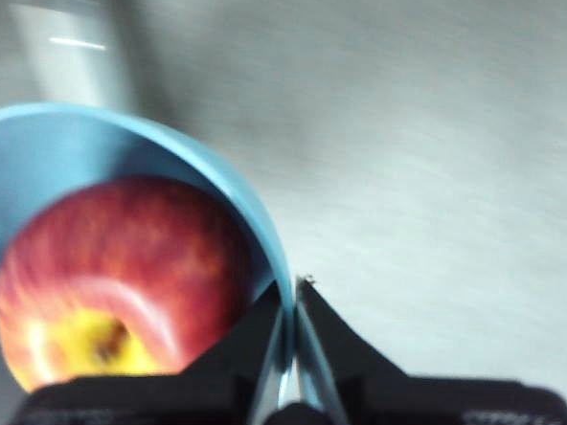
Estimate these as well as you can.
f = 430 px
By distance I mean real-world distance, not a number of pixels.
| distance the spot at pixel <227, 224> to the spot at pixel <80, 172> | 5.6 cm |
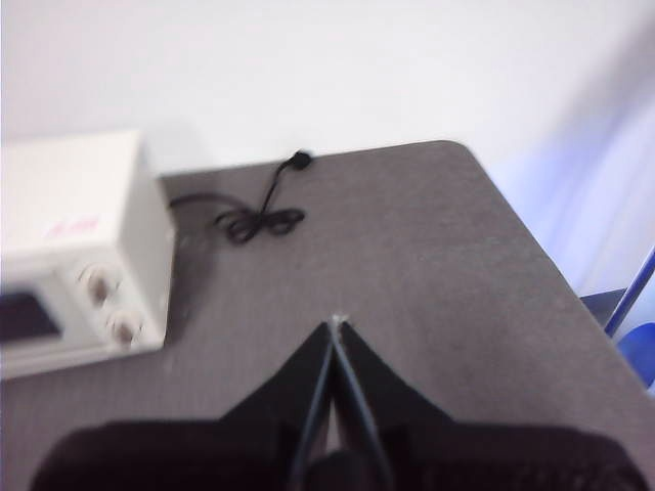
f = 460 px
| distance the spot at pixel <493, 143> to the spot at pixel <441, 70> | 22.7 cm |
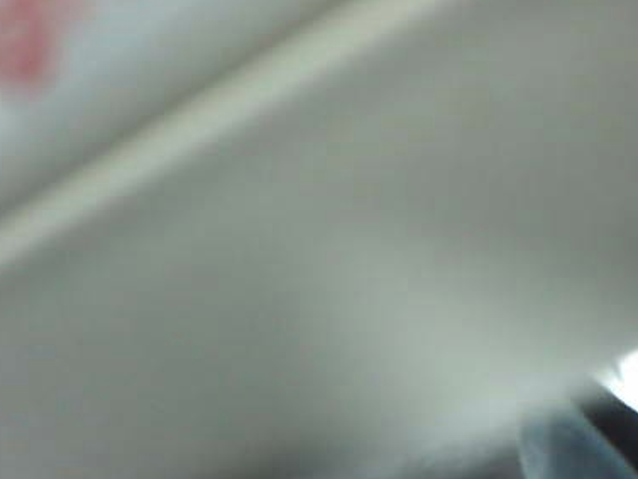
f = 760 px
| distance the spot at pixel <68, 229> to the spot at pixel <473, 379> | 5.1 cm |
